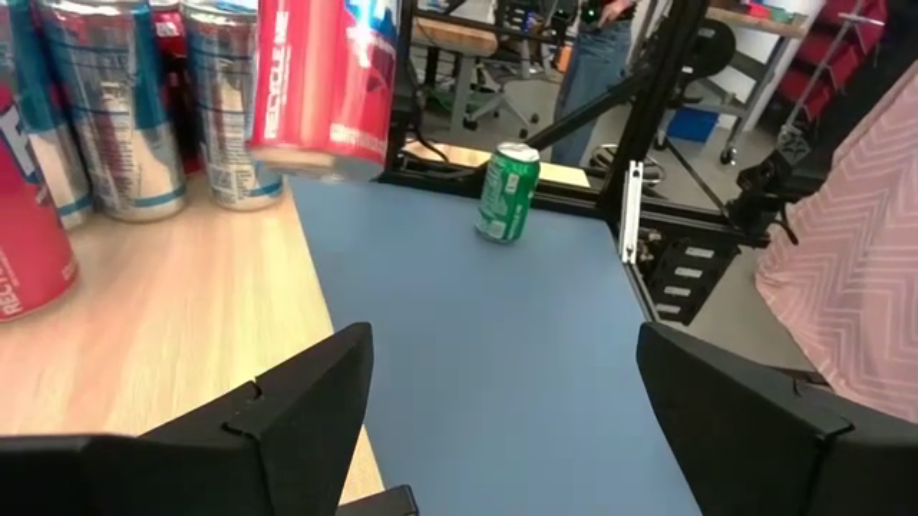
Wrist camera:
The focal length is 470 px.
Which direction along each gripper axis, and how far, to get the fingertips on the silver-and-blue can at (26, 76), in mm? Go 233 millimetres left, 65 millimetres up and 154 millimetres forward.
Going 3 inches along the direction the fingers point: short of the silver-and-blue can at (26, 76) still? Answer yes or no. Yes.
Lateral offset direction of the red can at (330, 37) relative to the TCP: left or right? The answer is left.
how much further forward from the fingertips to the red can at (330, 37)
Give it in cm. About 13.3 centimetres.
